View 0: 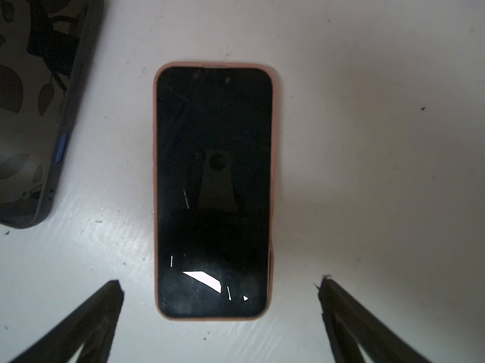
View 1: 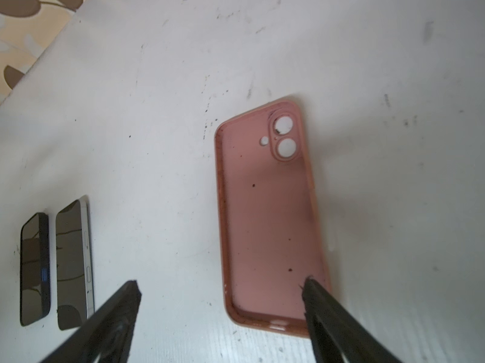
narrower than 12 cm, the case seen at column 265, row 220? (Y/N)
Y.
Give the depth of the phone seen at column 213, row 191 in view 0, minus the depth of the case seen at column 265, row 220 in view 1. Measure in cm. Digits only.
-2.6
